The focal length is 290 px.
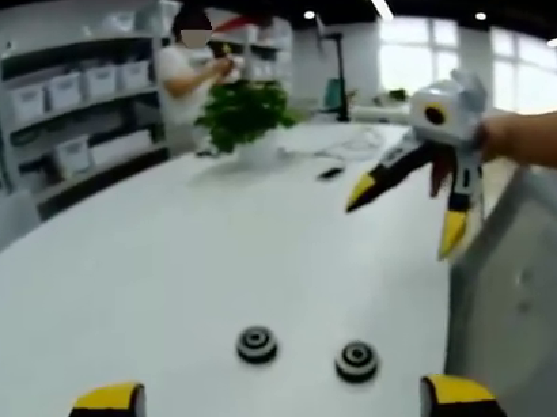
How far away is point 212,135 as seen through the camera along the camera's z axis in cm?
91.9

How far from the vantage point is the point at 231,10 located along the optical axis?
346.4 cm

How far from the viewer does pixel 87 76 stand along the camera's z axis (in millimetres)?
1657

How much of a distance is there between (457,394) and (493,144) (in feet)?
1.021

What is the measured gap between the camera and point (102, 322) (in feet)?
1.096

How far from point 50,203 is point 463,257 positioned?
2901 millimetres

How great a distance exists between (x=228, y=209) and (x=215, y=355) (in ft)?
1.340

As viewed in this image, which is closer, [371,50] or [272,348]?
[272,348]

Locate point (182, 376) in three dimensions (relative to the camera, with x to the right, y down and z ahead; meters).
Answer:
(-0.102, 0.174, 0.254)

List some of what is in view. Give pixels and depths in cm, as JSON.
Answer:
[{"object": "potted plant", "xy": [250, 121], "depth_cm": 87.9}]

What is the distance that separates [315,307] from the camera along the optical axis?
338 millimetres

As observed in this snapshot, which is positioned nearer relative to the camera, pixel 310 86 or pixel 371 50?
pixel 371 50

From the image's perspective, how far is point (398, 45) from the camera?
391.8 cm

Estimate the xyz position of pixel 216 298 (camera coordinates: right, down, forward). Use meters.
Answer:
(-0.085, 0.121, 0.373)

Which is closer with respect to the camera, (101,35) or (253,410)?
(253,410)

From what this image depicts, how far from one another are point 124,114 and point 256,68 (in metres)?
1.927

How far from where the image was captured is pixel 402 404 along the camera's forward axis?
201 mm

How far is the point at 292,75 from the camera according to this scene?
473.7cm
